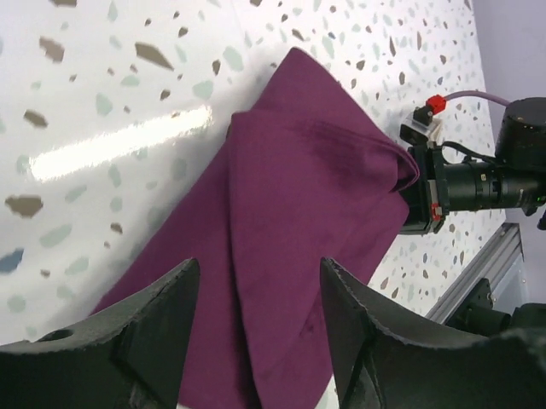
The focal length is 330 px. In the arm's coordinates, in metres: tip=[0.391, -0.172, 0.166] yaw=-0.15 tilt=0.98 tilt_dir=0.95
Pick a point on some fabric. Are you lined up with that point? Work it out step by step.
Fabric: pixel (302, 182)
Where the gripper would land if lowered straight down: (180, 239)
Gap right in the image ≈ 0.095 m
Gap up in the image ≈ 0.044 m
Image right, in the arm's axes = (cos(yaw), sin(yaw)) = (cos(-0.15), sin(-0.15)) = (0.989, -0.149)
Image up, in the arm's axes = (-sin(yaw), cos(yaw)) = (0.149, 0.989)
Move = gap right × image right + gap up × image up = 0.095 × (0.989, -0.149) + 0.044 × (0.149, 0.989) = (0.101, 0.029) m
Target = tip + move = (0.391, -0.172) + (0.101, 0.029) = (0.492, -0.143) m
Length of the move = √(0.101² + 0.029²) = 0.105 m
Lined up (within 0.02 m)? 0.105 ≥ 0.02, so no
